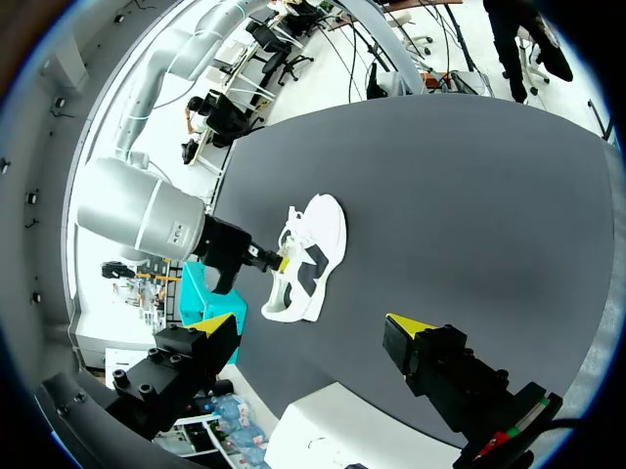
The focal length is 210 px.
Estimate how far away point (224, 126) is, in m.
2.082
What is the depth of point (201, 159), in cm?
241.5
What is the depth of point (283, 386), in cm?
48.6
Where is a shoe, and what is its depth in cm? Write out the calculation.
Pixel: (311, 239)
Endpoints: (293, 321), (324, 194)
Size in pixels = sqrt((324 - 293)**2 + (321 - 194)**2) = 131 px
Physical size ~ 29.2 cm
Depth = focal length * physical size / size in pixels = 210 * 29.2 / 131 = 46.8 cm
